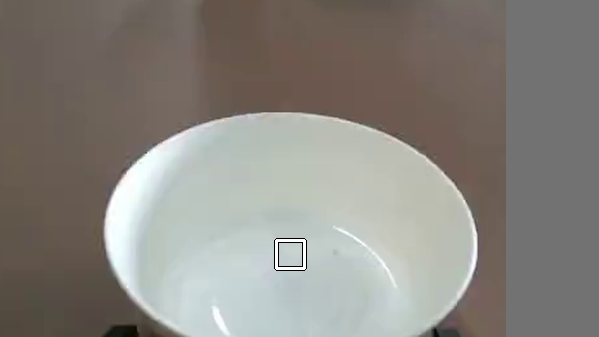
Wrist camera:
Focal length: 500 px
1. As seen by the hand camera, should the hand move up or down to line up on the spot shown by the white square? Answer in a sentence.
Move up in the image.
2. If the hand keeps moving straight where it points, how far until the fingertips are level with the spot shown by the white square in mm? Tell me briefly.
About 38 mm along the axis.
